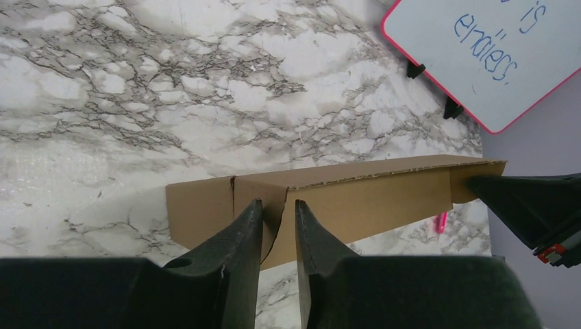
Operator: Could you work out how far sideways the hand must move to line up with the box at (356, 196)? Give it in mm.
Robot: Right 58 mm
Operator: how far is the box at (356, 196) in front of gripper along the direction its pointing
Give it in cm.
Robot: 5 cm
